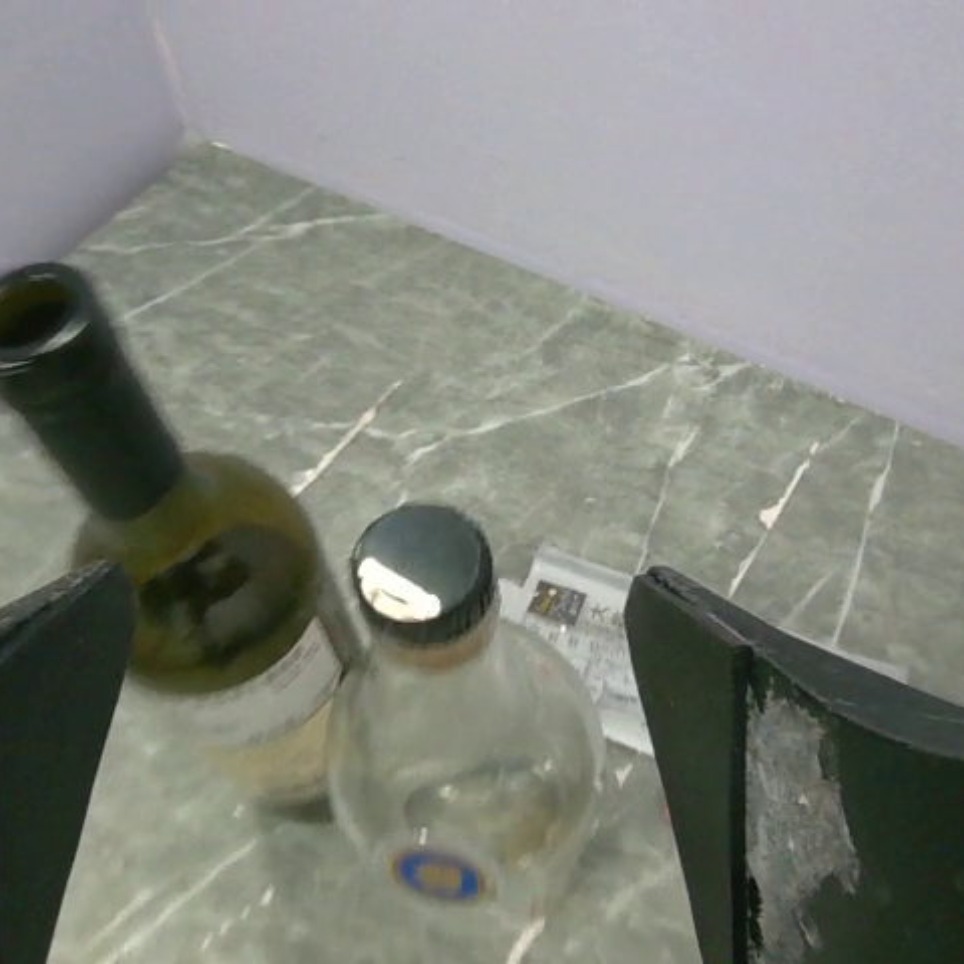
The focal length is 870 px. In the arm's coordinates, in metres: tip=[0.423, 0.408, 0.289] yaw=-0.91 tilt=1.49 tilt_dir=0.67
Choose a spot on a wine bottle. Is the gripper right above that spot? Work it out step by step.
Wine bottle: at (246, 643)
Where the gripper would land: (401, 658)
Offset right in the picture ≈ -0.049 m
Offset up in the picture ≈ 0.029 m
Picture right, in the arm's axes = (cos(yaw), sin(yaw)) = (cos(-0.91), sin(-0.91)) = (0.614, -0.790)
Picture up, in the arm's axes = (-sin(yaw), cos(yaw)) = (0.790, 0.614)
Move = offset right × picture right + offset up × picture up = -0.049 × (0.614, -0.790) + 0.029 × (0.790, 0.614) = (-0.007, 0.057) m
Goal = tip + move = (0.423, 0.408) + (-0.007, 0.057) = (0.416, 0.465) m
Distance to move = √((-0.007)² + 0.057²) = 0.057 m
Lined up (within 0.02 m)? 0.057 ≥ 0.02, so no
